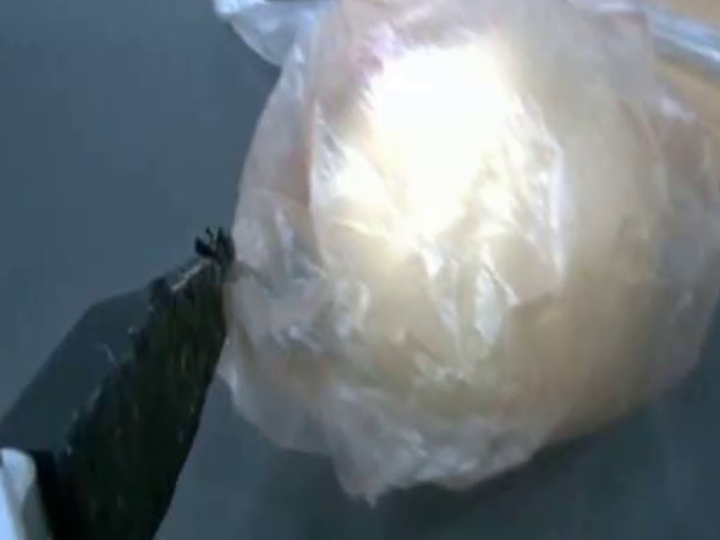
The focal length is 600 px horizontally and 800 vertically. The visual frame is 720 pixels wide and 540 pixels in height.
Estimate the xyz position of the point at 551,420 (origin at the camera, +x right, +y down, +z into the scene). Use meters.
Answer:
(0.034, 0.020, 0.100)

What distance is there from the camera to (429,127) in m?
0.097

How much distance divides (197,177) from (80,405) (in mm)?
104

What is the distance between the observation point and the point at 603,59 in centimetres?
10.1

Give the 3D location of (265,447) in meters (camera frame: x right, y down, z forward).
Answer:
(-0.020, 0.030, 0.137)

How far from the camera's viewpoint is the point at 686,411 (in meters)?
0.132

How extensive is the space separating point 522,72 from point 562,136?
11mm

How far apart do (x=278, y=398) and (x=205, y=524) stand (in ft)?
0.102

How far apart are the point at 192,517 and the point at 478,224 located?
79mm

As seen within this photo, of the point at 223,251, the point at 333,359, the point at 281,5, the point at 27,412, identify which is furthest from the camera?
the point at 281,5

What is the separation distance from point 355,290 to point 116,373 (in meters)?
0.036

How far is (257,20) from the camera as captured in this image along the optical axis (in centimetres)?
20.2

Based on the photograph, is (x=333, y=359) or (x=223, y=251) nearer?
(x=333, y=359)

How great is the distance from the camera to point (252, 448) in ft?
0.448

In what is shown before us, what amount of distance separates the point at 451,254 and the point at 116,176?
0.125 meters

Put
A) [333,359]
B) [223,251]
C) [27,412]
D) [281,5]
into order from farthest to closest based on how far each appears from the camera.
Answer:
[281,5] > [223,251] > [333,359] > [27,412]

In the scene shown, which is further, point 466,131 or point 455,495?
point 455,495

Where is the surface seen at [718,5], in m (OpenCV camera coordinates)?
(0.141, -0.078, 0.214)

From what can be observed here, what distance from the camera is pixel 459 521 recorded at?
12.4 centimetres

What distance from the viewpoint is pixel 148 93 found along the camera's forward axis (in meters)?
0.202

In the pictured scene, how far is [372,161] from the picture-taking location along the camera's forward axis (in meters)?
0.100

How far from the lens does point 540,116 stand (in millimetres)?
93
